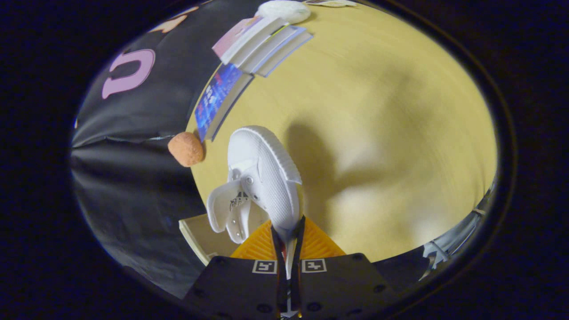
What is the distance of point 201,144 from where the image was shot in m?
0.56

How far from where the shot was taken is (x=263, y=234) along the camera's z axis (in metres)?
0.11

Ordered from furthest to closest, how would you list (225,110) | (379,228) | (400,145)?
1. (225,110)
2. (379,228)
3. (400,145)

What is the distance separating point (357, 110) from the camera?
227mm

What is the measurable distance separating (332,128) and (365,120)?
0.07m

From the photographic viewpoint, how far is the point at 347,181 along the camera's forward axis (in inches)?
10.56

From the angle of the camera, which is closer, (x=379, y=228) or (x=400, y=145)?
(x=400, y=145)

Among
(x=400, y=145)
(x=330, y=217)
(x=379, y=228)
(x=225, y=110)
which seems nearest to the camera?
(x=400, y=145)

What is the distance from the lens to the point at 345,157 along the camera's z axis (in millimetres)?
262

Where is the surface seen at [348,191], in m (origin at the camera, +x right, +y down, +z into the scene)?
(0.121, 0.059, 0.270)

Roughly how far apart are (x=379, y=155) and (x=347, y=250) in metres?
0.27

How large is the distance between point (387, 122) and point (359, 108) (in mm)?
59

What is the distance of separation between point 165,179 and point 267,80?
2.791ft

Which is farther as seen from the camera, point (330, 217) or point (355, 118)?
point (330, 217)

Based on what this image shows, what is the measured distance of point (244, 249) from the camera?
3.44 inches

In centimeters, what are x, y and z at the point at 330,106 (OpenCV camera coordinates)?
(8.2, -13.2, 25.5)

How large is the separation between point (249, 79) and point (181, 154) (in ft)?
1.53

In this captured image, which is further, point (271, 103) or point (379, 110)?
point (271, 103)

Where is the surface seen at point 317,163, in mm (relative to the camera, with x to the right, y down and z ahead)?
(62, -6, 298)

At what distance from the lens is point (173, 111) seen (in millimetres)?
645

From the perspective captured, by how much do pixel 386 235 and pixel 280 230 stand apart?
0.27 metres

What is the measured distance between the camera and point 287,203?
4.61 inches

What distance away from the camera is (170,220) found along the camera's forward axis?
1.841 ft
